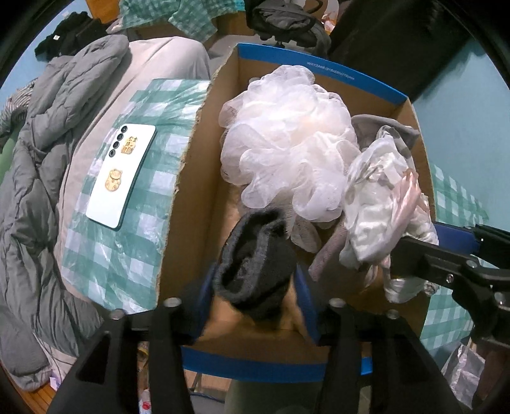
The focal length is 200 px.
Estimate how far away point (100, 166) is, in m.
0.23
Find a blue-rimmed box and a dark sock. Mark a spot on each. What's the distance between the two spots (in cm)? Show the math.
Blue-rimmed box: pixel (191, 178), depth ≈ 13.9 cm
Dark sock: pixel (255, 264), depth ≈ 9.0 cm
Offset in the image plane ≈ 6.9 cm
Depth offset = 13.9 - 9.0 = 4.9 cm
Straight-line distance = √(offset in the image plane² + depth offset²) = √(6.9² + 4.9²) = 8.5 cm
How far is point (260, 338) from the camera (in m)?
0.17
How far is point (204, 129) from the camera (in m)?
0.15
